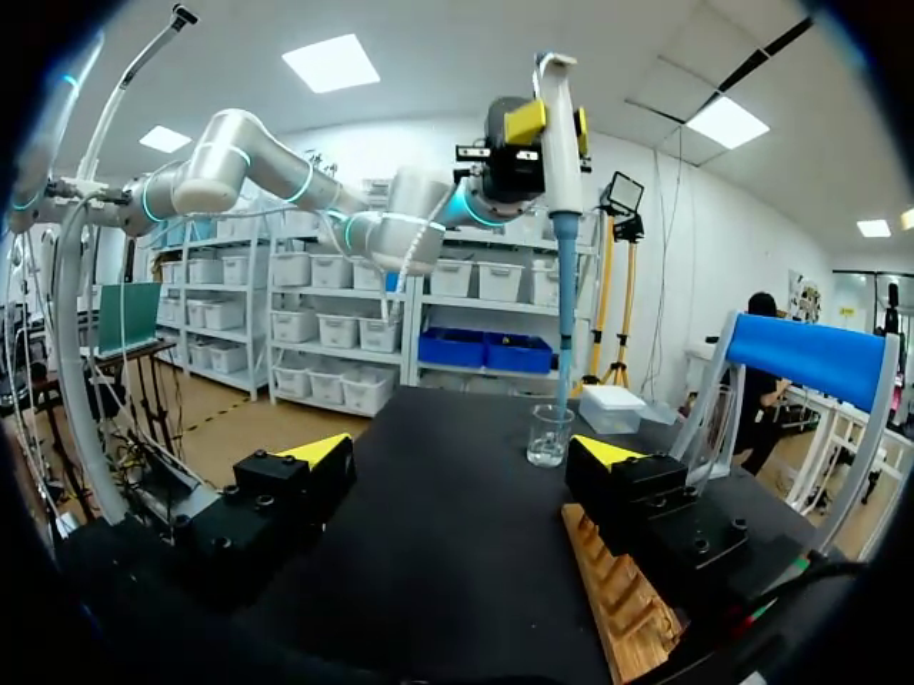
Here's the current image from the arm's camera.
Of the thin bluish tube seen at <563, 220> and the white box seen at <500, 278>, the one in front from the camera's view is the thin bluish tube.
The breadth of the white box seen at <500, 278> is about 24 cm.
